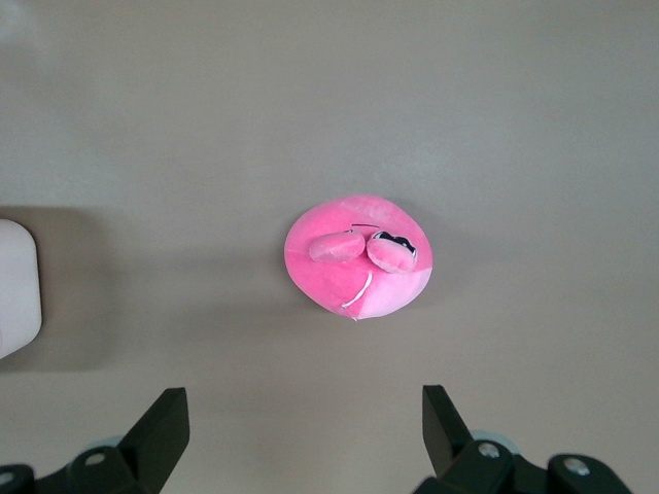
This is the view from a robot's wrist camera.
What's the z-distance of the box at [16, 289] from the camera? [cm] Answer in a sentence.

The depth of the box at [16, 289] is 53.4 cm.

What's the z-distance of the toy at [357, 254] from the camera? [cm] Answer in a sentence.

The depth of the toy at [357, 254] is 42.2 cm.

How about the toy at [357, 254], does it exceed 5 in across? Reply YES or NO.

YES.

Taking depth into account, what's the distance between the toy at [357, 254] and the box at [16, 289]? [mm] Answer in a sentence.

Taking depth into account, the toy at [357, 254] and the box at [16, 289] are 470 mm apart.

